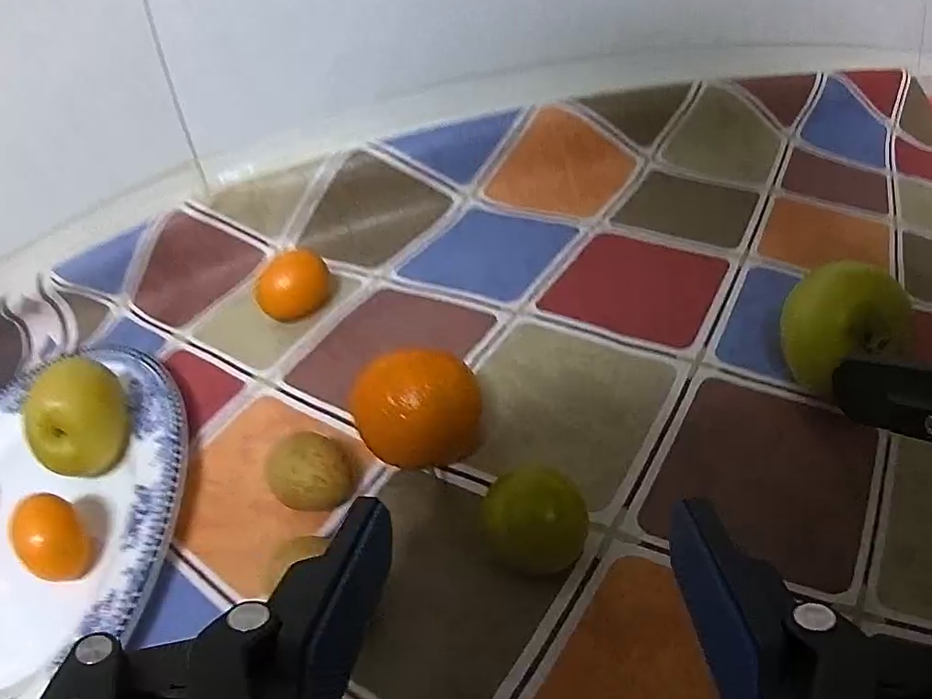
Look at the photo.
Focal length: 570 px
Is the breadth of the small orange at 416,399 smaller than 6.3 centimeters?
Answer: Yes
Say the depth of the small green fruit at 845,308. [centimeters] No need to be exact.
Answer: ~16 centimeters
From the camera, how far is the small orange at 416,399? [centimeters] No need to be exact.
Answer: ~16 centimeters
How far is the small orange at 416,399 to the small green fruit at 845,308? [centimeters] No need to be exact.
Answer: ~13 centimeters
